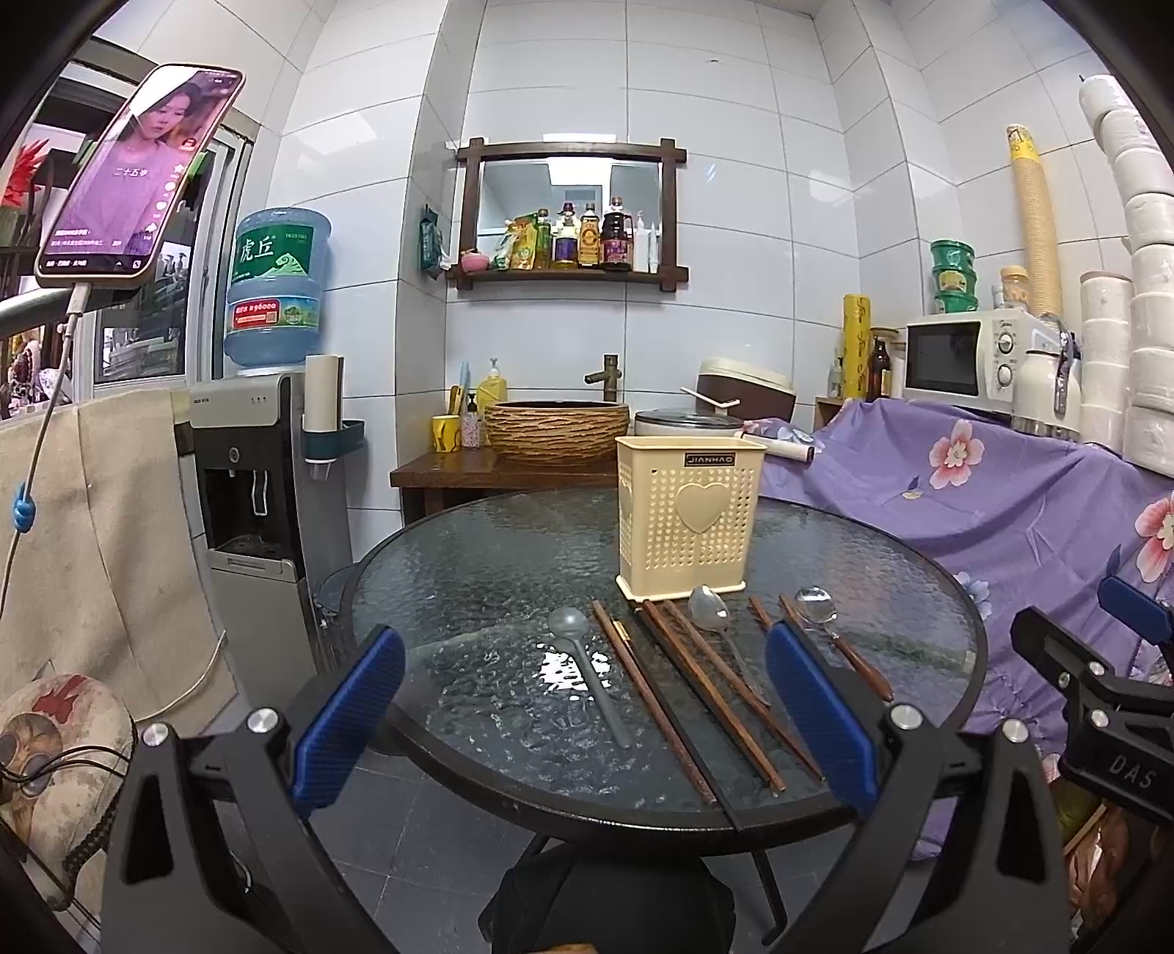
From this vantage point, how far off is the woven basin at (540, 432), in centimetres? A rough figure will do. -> 105cm
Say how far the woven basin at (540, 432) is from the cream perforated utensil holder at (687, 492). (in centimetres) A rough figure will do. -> 68cm
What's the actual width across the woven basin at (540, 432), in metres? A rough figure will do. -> 0.15m
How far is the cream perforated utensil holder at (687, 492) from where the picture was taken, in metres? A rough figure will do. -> 0.42m
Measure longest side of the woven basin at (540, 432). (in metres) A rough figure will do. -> 0.36m
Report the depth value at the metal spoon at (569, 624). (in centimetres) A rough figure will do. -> 38cm
